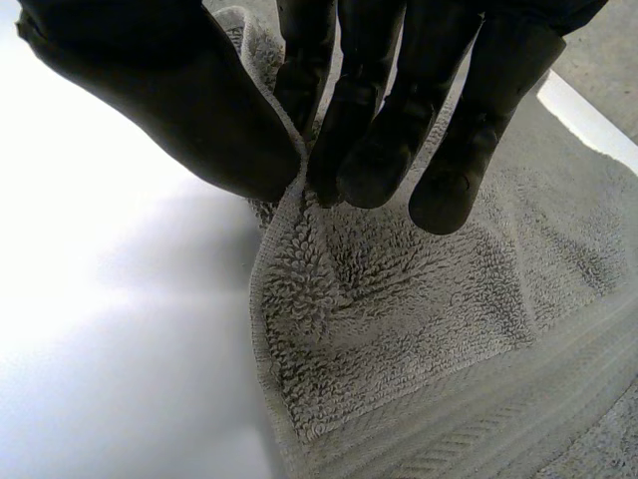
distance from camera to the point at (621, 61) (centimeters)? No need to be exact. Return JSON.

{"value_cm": 54}

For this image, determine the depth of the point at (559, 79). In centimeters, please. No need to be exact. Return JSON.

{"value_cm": 60}

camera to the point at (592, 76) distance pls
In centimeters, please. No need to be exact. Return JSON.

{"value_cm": 57}

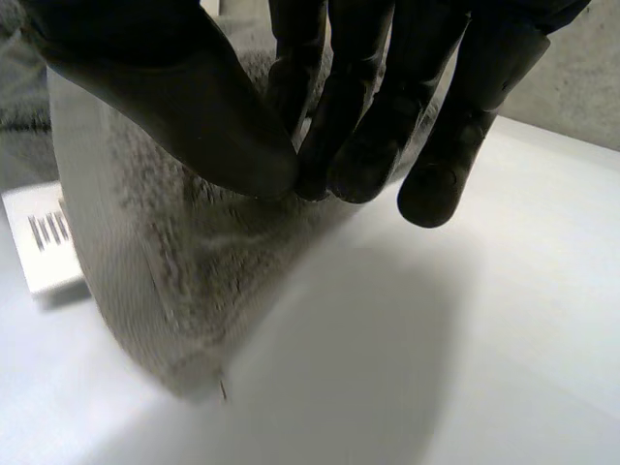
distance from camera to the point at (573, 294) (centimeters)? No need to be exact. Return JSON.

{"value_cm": 24}

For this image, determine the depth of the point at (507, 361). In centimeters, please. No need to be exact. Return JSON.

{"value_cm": 19}

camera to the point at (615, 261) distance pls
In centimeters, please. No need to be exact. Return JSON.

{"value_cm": 27}

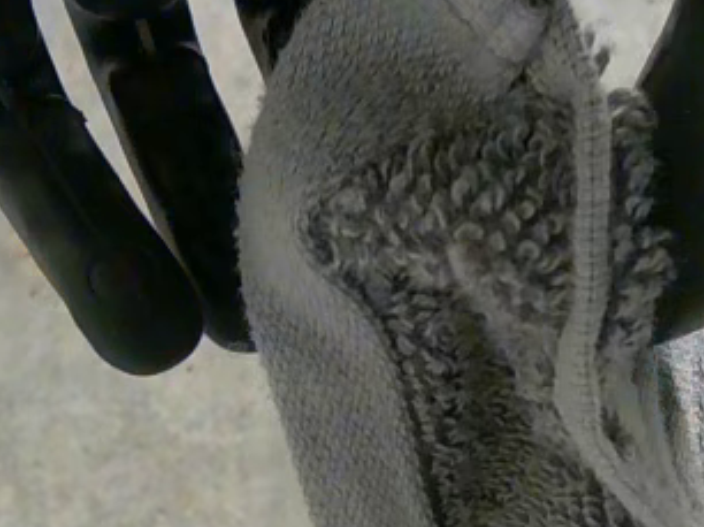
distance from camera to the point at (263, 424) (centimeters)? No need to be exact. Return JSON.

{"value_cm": 70}

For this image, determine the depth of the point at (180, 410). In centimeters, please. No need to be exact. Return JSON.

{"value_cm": 68}

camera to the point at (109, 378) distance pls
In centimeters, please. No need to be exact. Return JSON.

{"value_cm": 67}

